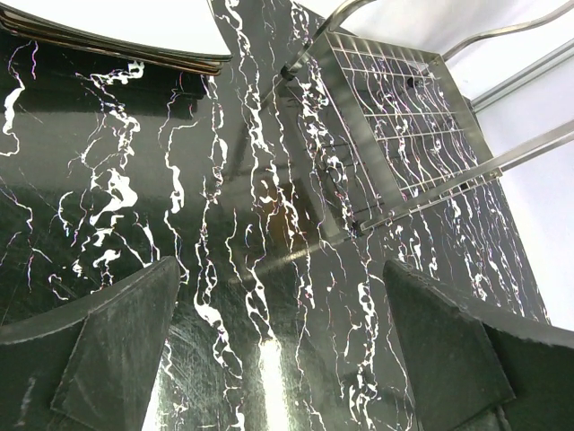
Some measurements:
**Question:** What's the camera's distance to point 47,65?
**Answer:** 32.6 centimeters

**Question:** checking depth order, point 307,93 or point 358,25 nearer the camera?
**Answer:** point 307,93

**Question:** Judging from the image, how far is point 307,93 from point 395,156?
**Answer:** 19.9 centimeters

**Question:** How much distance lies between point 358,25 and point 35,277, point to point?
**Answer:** 67.9 centimeters

